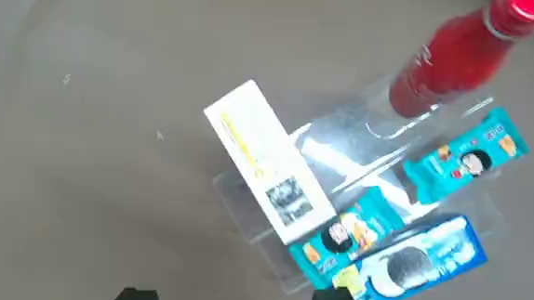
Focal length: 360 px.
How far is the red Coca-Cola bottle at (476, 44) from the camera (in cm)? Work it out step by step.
True size ≈ 4.2 cm
Edge pixels: (452, 19), (498, 67)
Size in the image = sqrt((498 - 452)^2 + (67 - 19)^2) = 66 px
Distance = focal length * true size / size in the image = 360 * 4.2 / 66 = 22.9 cm
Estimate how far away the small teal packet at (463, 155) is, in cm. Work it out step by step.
True size ≈ 12.0 cm
Edge pixels: (413, 182), (516, 128)
Size in the image = sqrt((516 - 413)^2 + (182 - 128)^2) = 116 px
Distance = focal length * true size / size in the image = 360 * 12.0 / 116 = 37.2 cm
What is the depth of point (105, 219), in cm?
54.2
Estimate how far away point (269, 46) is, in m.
0.524
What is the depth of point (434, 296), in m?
0.502
